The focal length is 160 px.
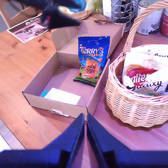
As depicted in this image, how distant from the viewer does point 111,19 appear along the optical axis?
2.416 feet

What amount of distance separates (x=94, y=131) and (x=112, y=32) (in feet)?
2.033

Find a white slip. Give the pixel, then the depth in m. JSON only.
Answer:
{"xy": [63, 96], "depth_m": 0.504}

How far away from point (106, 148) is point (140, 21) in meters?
0.343

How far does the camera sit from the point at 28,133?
43.0 cm

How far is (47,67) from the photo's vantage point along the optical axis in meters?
0.528

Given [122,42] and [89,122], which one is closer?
[89,122]

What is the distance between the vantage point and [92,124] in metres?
0.108

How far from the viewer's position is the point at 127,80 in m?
0.372

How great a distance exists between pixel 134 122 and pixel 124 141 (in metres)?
0.054

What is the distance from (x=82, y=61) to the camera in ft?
1.744

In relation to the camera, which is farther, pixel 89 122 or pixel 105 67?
pixel 105 67

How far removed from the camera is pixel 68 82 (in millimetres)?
545

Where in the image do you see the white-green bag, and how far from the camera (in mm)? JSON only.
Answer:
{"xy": [154, 52], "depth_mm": 407}

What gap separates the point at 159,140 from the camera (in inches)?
14.77

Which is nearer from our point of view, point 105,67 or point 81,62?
point 105,67

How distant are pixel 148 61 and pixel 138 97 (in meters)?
0.129

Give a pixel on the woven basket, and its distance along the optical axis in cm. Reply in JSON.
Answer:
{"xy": [136, 105], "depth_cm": 33.3}

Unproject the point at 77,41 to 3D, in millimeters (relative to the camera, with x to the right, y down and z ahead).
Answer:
(-27, -169, 635)

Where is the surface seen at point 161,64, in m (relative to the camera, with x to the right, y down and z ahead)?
(0.191, -0.049, 0.395)
